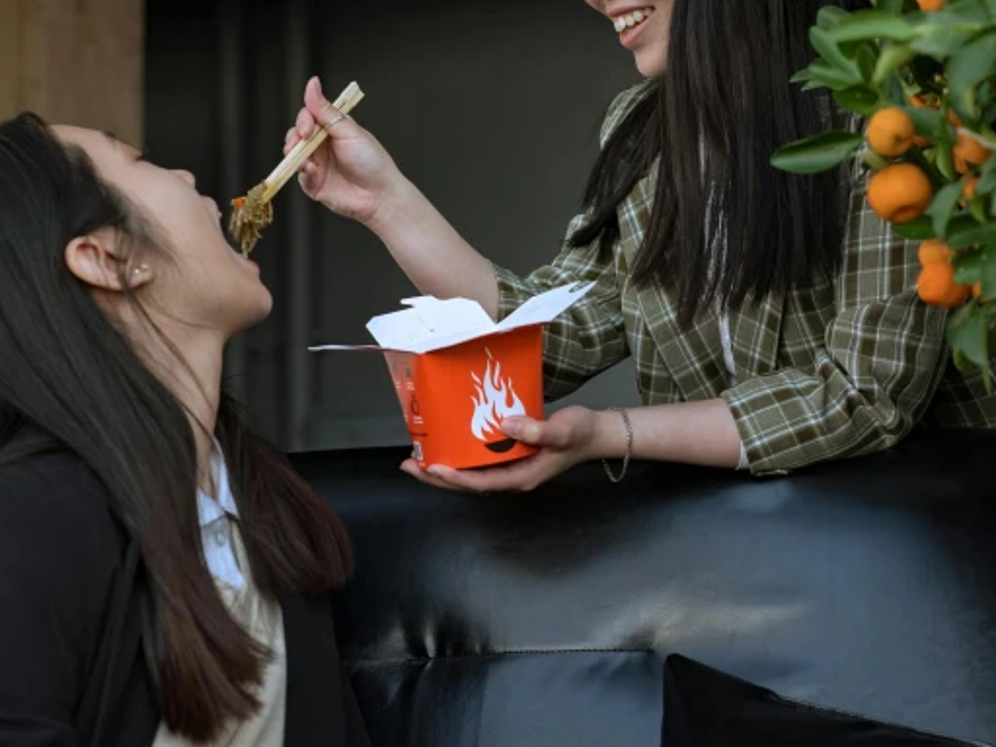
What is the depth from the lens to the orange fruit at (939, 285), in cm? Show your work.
Edge pixels: (916, 287), (969, 287)
True size across the line of sight ≈ 3.2 cm
Apparent size = 969 − 916 = 53 px
Focal length ≈ 1720 px
Distance from the camera = focal length × true size ÷ apparent size = 1720 × 3.2 ÷ 53 = 103.8 cm
